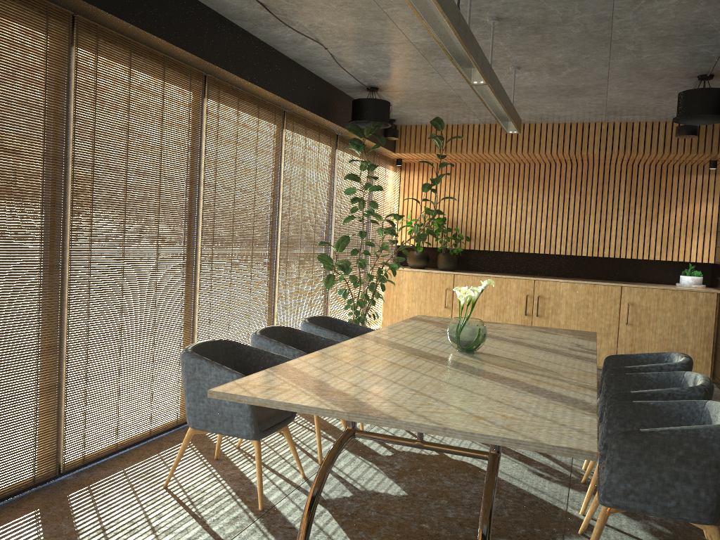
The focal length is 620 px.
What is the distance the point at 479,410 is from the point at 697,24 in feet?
12.1

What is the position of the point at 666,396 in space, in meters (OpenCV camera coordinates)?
(1.90, 0.78, 3.86)

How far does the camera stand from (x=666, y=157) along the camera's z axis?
28.0ft

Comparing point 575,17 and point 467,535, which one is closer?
point 467,535

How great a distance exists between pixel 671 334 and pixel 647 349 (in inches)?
15.2

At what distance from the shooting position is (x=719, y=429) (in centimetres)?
299

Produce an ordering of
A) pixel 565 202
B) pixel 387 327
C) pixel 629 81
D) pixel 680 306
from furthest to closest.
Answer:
pixel 565 202
pixel 680 306
pixel 629 81
pixel 387 327

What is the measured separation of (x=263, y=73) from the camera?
229 inches

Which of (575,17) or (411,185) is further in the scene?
(411,185)

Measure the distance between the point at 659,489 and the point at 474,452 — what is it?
2.99 ft

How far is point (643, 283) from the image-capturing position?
9.65 meters

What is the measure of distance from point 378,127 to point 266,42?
6.16 ft

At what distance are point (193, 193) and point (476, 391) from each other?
3.14 metres

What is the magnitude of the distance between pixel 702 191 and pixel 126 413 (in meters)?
8.42

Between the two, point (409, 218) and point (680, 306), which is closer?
point (680, 306)

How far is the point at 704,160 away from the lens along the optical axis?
28.7ft

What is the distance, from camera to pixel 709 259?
30.0ft

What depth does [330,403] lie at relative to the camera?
2977 millimetres

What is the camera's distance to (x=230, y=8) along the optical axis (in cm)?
496

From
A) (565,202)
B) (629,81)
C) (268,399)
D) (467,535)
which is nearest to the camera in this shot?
(268,399)

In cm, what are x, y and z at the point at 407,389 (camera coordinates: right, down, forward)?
(25, 64, 334)

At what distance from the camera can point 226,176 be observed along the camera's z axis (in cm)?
579

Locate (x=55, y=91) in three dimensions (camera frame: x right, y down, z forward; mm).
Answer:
(-1919, -1129, 3934)
